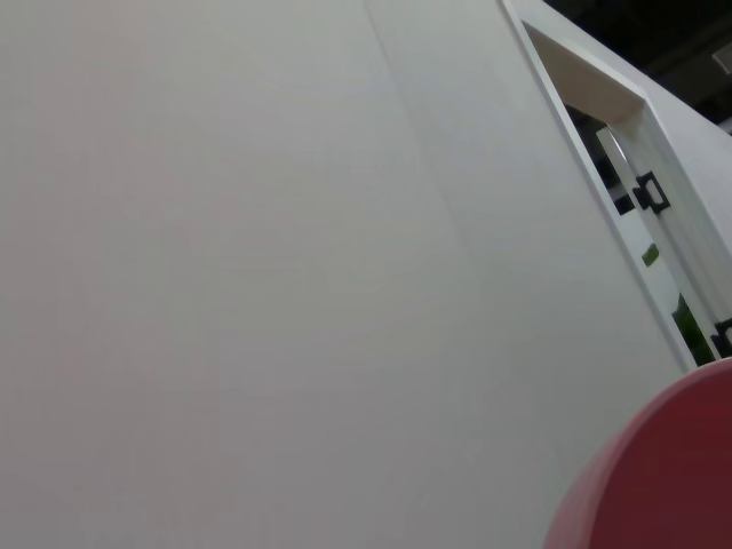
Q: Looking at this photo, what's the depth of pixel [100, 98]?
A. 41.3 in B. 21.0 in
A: B
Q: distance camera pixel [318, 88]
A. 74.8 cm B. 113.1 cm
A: A
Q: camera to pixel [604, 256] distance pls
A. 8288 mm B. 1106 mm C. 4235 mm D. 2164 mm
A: B
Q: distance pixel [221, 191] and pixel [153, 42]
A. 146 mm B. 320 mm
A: A
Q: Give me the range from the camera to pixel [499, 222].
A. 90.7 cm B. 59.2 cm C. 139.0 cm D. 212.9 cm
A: A
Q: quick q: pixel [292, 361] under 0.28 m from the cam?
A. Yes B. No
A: B
